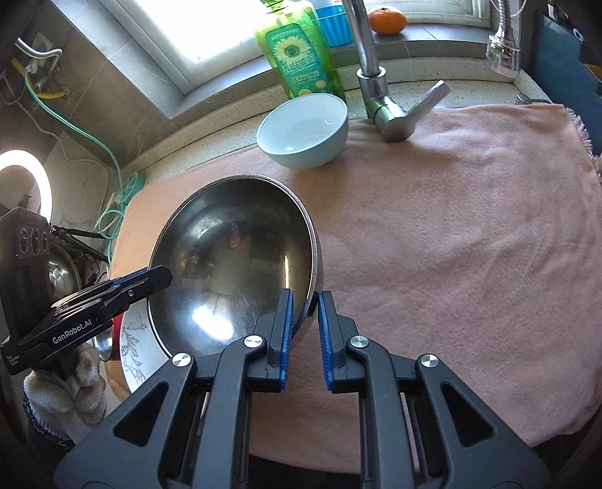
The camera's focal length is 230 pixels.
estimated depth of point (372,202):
23 cm
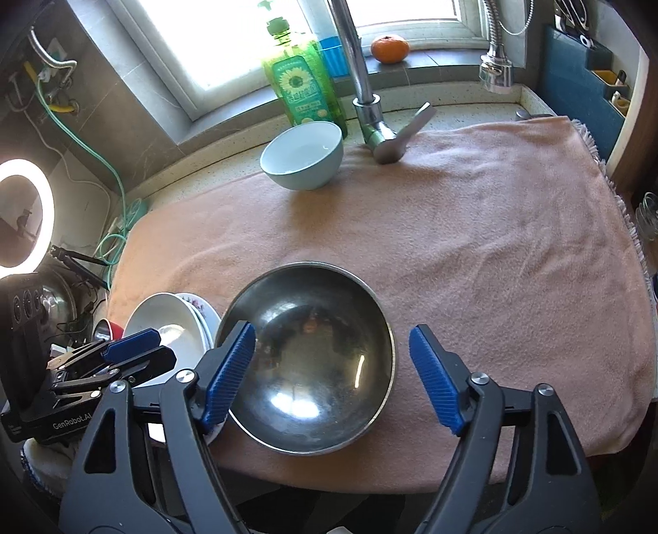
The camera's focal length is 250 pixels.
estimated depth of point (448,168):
27 cm
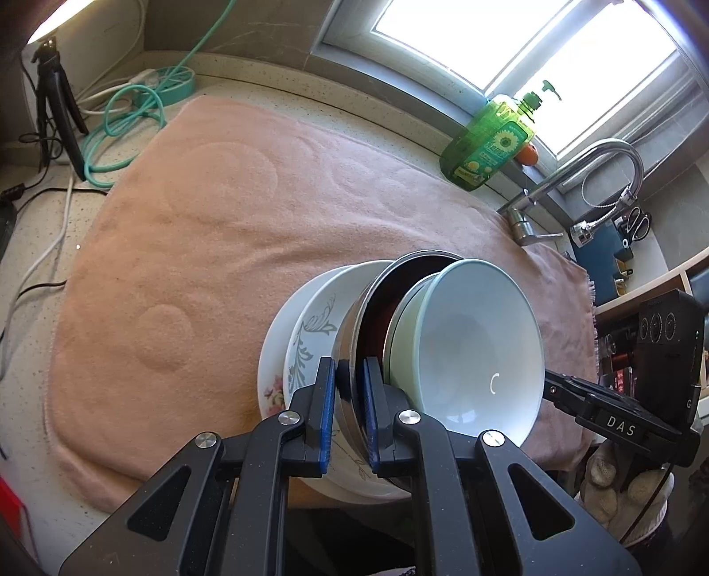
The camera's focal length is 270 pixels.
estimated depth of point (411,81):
43 cm
